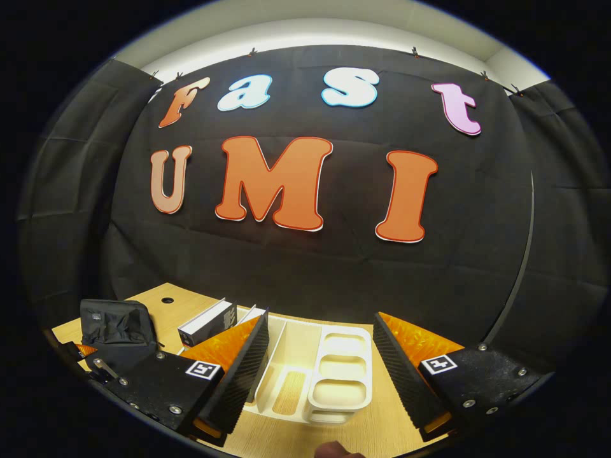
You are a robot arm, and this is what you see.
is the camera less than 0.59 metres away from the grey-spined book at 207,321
Yes.
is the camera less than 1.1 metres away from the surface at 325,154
Yes.
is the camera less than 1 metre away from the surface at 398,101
Yes.
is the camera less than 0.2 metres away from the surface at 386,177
No.
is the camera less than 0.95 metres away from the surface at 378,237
Yes.
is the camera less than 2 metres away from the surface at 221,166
Yes.
